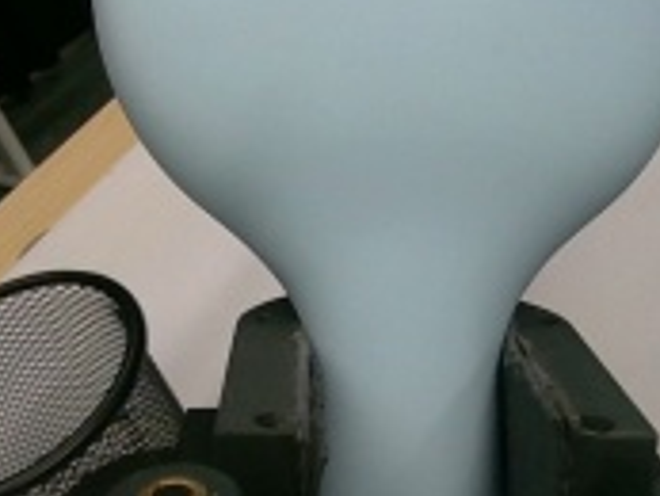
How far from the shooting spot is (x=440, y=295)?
9.2cm

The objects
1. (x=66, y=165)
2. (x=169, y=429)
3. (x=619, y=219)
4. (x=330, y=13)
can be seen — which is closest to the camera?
(x=330, y=13)

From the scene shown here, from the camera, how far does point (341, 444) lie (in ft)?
0.304

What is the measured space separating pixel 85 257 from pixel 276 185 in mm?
378

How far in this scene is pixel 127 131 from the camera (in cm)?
56.5

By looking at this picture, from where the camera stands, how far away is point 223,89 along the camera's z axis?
0.089 meters

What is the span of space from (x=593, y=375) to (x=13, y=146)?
1.973 m

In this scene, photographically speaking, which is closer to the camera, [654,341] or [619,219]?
[654,341]

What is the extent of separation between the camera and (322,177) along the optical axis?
9.0cm

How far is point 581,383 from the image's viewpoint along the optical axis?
8.4cm

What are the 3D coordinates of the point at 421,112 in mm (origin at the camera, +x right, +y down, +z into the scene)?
(9, -14, 87)

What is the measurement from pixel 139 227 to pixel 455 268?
15.07 inches

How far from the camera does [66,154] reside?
570mm

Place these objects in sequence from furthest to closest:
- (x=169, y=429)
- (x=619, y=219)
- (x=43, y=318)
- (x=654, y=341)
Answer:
(x=619, y=219) > (x=654, y=341) > (x=43, y=318) > (x=169, y=429)

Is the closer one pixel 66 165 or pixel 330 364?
pixel 330 364

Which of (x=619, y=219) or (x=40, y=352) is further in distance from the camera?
(x=619, y=219)

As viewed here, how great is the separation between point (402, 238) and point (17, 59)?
2.053 m

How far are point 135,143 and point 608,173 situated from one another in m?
0.489

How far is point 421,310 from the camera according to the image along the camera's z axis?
9.2 centimetres

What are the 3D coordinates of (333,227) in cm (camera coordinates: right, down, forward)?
(0.0, -0.2, 9.2)

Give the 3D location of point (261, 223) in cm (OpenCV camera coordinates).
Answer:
(-0.8, -0.3, 9.5)

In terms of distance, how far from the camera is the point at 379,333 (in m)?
0.092

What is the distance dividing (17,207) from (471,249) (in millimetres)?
500
